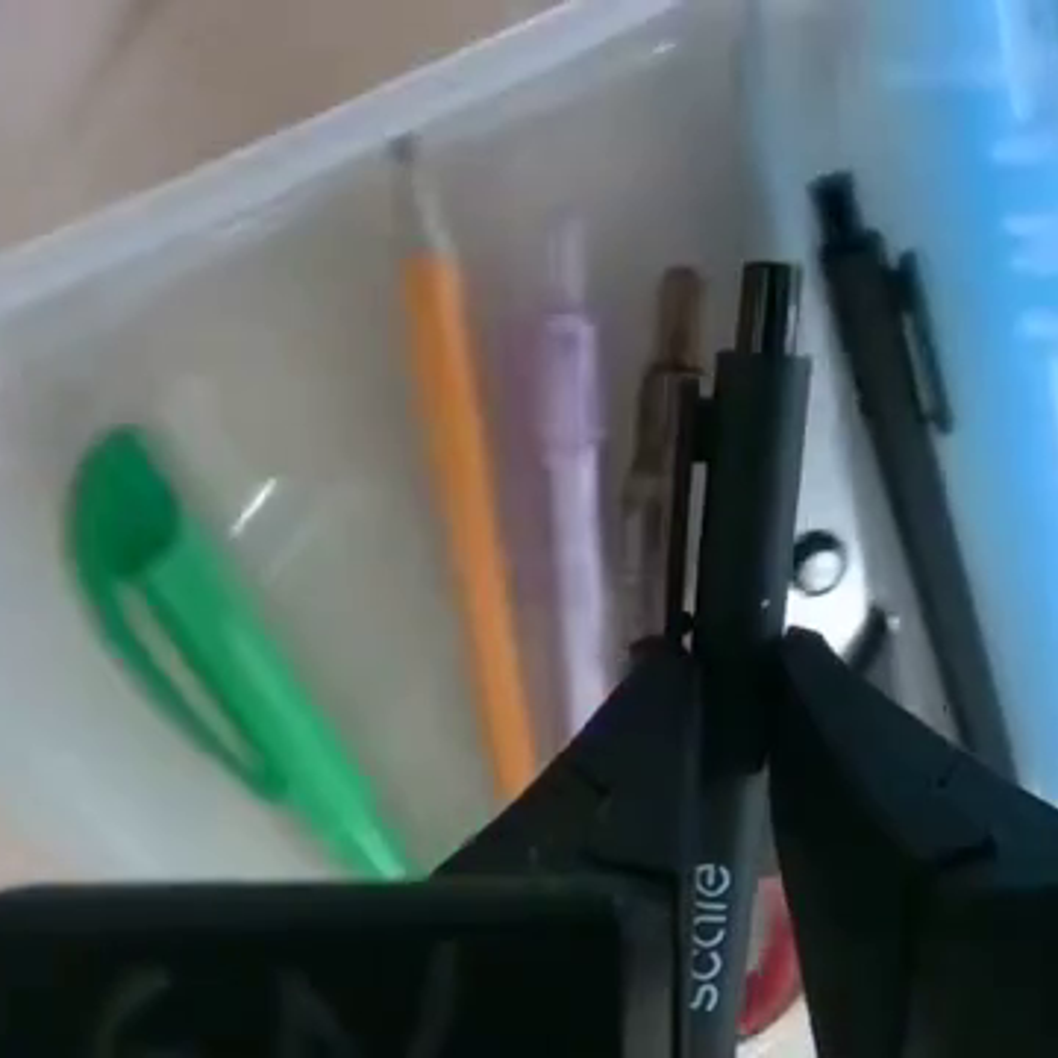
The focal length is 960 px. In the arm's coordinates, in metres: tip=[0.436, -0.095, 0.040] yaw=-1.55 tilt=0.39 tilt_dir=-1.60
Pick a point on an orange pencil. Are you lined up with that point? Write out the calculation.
Orange pencil: pixel (468, 504)
Spot straight below the gripper: (635, 566)
Offset right in the picture ~ -0.024 m
Offset up in the picture ~ 0.012 m
Picture right, in the arm's axes = (cos(yaw), sin(yaw)) = (cos(-1.55), sin(-1.55)) = (0.021, -1.000)
Picture up, in the arm's axes = (-sin(yaw), cos(yaw)) = (1.000, 0.021)
Move = offset right * picture right + offset up * picture up = -0.024 * (0.021, -1.000) + 0.012 * (1.000, 0.021) = (0.011, 0.024) m
Target = tip + move = (0.436, -0.095) + (0.011, 0.024) = (0.447, -0.071) m
Distance to move = sqrt(0.011**2 + 0.024**2) = 0.026 m
Lined up (within 0.02 m)? 0.026 >= 0.02, so no
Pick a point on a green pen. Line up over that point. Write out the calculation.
Green pen: pixel (207, 662)
Spot straight below the gripper: (635, 566)
Offset right in the picture ~ -0.059 m
Offset up in the picture ~ -0.003 m
Picture right, in the arm's axes = (cos(yaw), sin(yaw)) = (cos(-1.55), sin(-1.55)) = (0.021, -1.000)
Picture up, in the arm's axes = (-sin(yaw), cos(yaw)) = (1.000, 0.021)
Move = offset right * picture right + offset up * picture up = -0.059 * (0.021, -1.000) + (-0.003) * (1.000, 0.021) = (-0.004, 0.059) m
Target = tip + move = (0.436, -0.095) + (-0.004, 0.059) = (0.432, -0.036) m
Distance to move = sqrt((-0.004)**2 + 0.059**2) = 0.059 m
Lined up to begin with (within 0.02 m)? 0.059 >= 0.02, so no
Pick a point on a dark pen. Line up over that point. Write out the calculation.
Dark pen: pixel (736, 468)
Spot straight below the gripper: (635, 566)
Offset right in the picture ~ -0.003 m
Offset up in the picture ~ 0.028 m
Picture right, in the arm's axes = (cos(yaw), sin(yaw)) = (cos(-1.55), sin(-1.55)) = (0.021, -1.000)
Picture up, in the arm's axes = (-sin(yaw), cos(yaw)) = (1.000, 0.021)
Move = offset right * picture right + offset up * picture up = -0.003 * (0.021, -1.000) + 0.028 * (1.000, 0.021) = (0.028, 0.004) m
Target = tip + move = (0.436, -0.095) + (0.028, 0.004) = (0.464, -0.091) m
Distance to move = sqrt(0.028**2 + 0.004**2) = 0.028 m
Lined up to begin with (within 0.02 m)? 0.028 >= 0.02, so no
